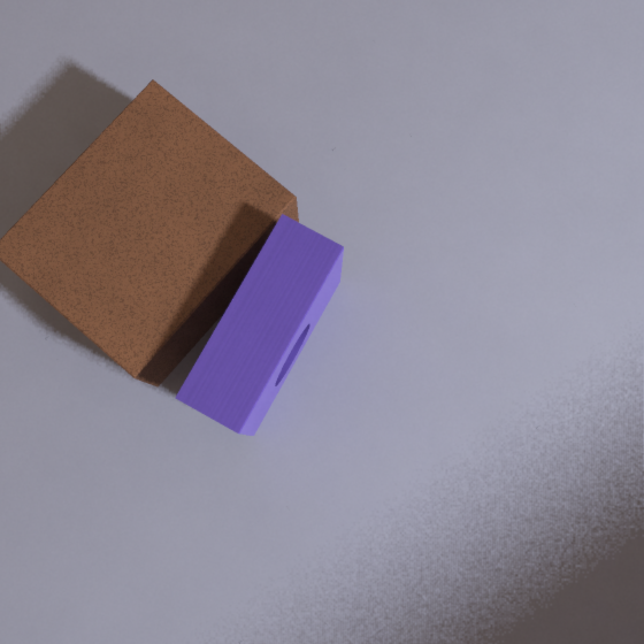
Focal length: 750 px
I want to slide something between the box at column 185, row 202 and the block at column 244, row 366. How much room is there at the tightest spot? Approx. 5 mm.
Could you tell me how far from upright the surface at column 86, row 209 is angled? Approx. 90°.
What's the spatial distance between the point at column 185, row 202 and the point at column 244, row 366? Approx. 84 mm.
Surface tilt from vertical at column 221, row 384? Approx. 90°.
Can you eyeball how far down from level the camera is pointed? Approx. 80°.
